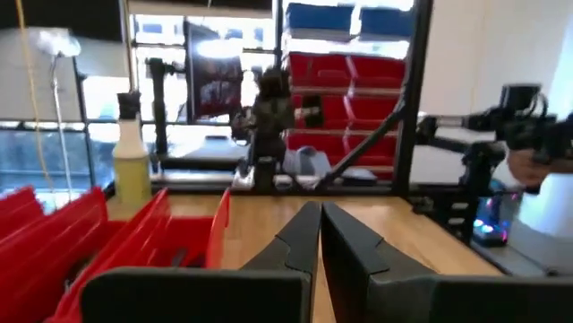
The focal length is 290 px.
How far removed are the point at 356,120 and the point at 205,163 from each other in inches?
74.39

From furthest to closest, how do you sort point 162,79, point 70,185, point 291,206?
point 70,185 → point 162,79 → point 291,206

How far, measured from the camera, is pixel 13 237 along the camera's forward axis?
318mm

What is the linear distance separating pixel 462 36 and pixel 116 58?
11.100 feet

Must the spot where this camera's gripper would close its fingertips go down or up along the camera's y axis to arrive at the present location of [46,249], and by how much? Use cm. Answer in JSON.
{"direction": "down", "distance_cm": 8.6}

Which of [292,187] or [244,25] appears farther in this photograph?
[244,25]

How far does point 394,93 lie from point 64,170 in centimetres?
349.9

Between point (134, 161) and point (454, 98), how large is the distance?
305.7 cm

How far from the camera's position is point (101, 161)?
10.283 ft

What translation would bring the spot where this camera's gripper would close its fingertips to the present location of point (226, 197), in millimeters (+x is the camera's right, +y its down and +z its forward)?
(-111, 35, 363)

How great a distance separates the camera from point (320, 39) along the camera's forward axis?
273.1cm

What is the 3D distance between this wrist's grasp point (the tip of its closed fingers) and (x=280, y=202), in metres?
0.597

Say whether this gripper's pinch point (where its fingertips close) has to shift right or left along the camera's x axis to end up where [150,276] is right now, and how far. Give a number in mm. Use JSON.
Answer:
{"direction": "left", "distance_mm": 27}

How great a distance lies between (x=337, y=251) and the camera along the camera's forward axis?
74 millimetres

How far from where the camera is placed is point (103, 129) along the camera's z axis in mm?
3032

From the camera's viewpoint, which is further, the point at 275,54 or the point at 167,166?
the point at 275,54

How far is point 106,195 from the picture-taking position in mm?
663

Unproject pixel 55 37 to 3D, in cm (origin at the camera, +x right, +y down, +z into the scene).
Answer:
(-204.5, -110.9, 250.6)

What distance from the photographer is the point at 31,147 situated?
116.45 inches

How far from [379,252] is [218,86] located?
134.7 cm

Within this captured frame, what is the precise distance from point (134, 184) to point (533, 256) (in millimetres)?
2925

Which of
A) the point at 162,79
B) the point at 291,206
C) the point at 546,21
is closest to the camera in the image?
the point at 291,206

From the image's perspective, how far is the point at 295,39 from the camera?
272.7 cm

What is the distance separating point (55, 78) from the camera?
277.8cm

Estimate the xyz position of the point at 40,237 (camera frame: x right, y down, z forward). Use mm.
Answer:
(-302, 88, 349)

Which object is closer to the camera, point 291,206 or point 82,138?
point 291,206

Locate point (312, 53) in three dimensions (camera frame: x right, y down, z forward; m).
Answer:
(0.215, -1.047, 2.733)
